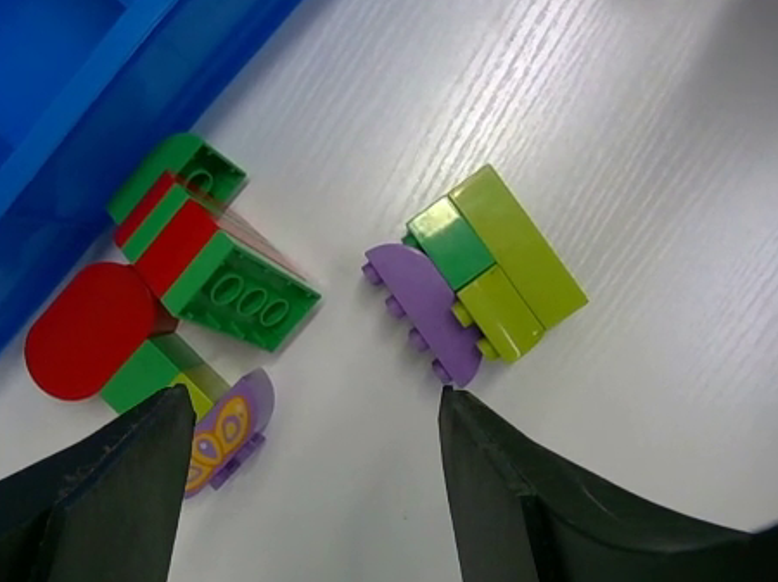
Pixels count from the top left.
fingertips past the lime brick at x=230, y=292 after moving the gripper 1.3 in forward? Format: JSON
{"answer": false}
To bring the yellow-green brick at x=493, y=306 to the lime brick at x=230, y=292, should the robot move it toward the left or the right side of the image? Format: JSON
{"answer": "left"}
